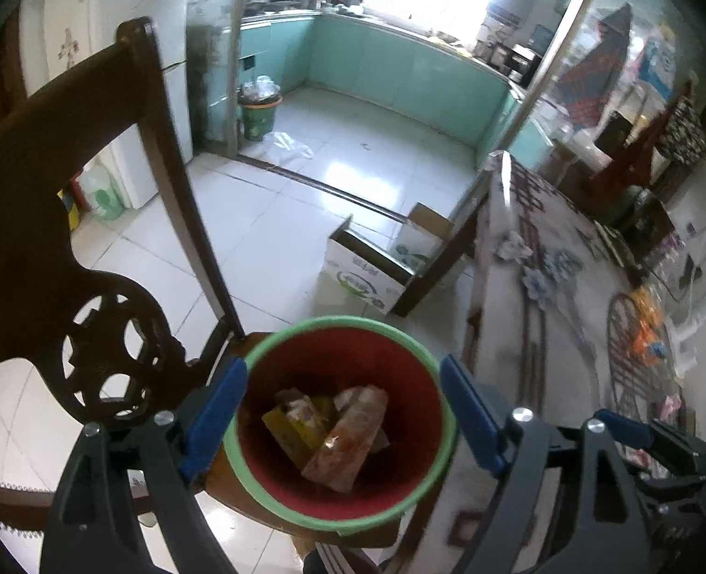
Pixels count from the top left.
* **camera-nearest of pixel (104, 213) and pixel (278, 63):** Pixel (104, 213)
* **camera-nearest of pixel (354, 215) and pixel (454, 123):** Pixel (354, 215)
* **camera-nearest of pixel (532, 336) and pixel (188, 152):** Pixel (532, 336)
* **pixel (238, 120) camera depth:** 4ft
